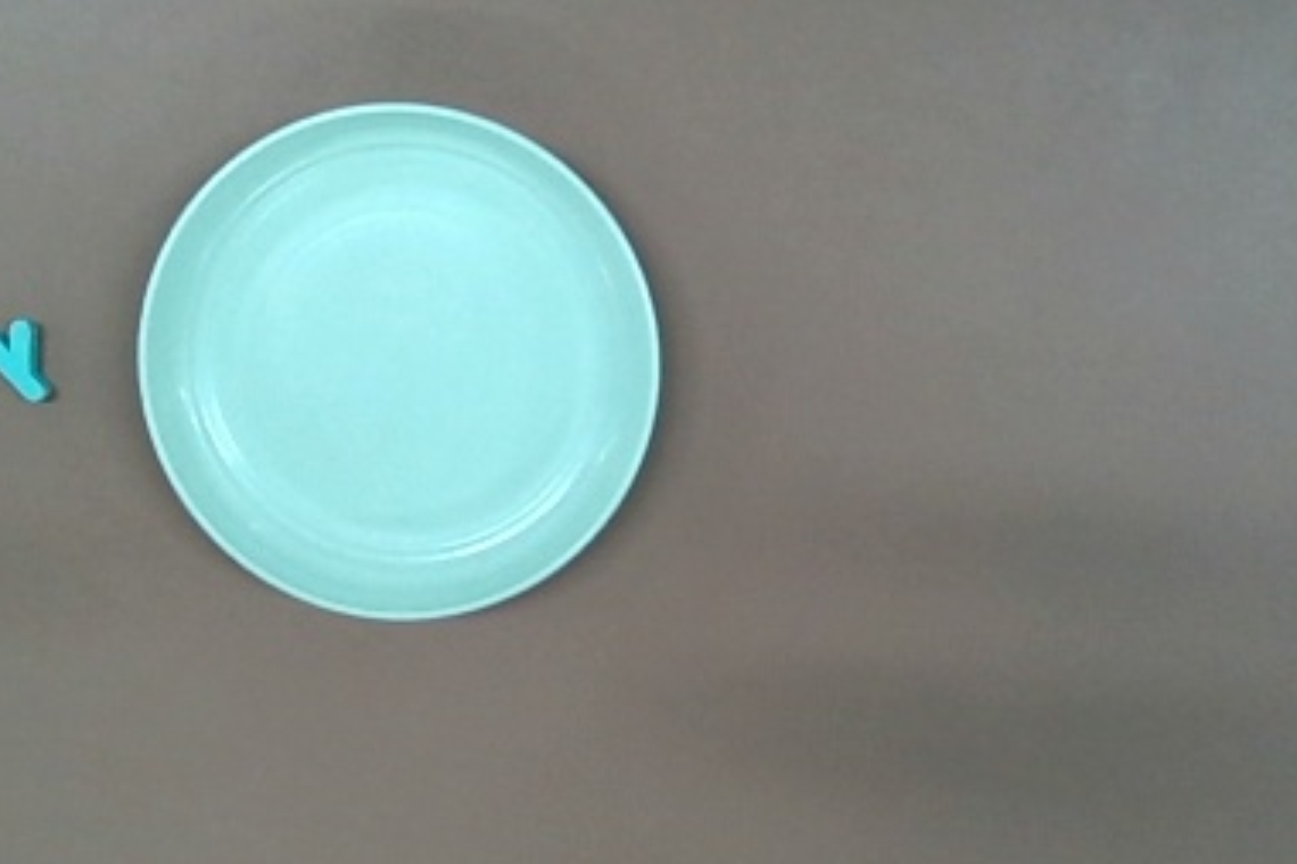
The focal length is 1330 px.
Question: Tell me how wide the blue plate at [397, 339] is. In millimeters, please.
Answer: Approximately 198 mm.

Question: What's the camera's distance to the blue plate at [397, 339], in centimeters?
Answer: Approximately 52.1 cm.

